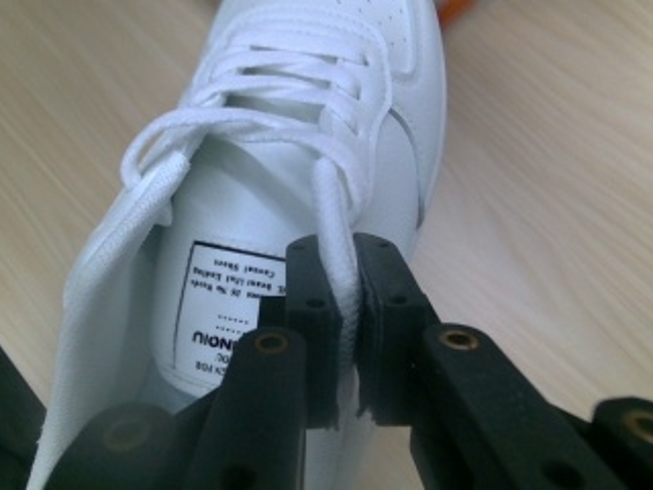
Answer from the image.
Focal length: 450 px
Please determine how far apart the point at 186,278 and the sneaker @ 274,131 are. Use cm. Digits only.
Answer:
5
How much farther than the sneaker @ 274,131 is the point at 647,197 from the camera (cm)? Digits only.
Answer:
14
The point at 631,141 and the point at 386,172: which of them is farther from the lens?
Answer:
point at 631,141
